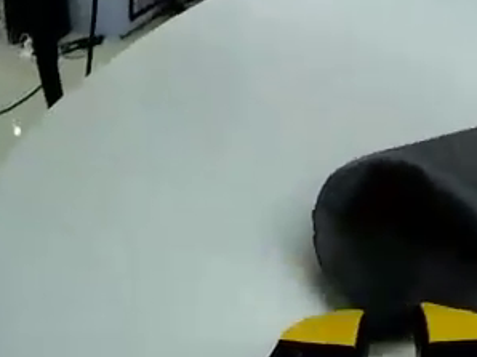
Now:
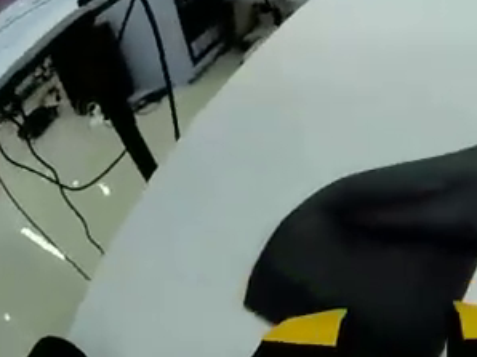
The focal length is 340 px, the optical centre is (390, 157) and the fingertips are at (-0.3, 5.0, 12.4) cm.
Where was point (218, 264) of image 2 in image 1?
[108, 216]
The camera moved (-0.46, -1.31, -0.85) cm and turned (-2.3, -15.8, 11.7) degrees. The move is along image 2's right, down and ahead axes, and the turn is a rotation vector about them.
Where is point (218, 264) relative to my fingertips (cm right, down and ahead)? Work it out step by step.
In image 1: (108, 216)
Lens distortion: too large to triangulate
Depth by eye: about 15.4 cm
Right of the camera: about -8.9 cm
Down from the camera: about 5.6 cm
From the fingertips = (right, down, depth) - fingertips = (-8.9, 5.6, 15.4) - (-0.3, 5.0, 12.4) = (-8.6, 0.6, 3.0) cm
If I closed now, would that point be between the fingertips? no
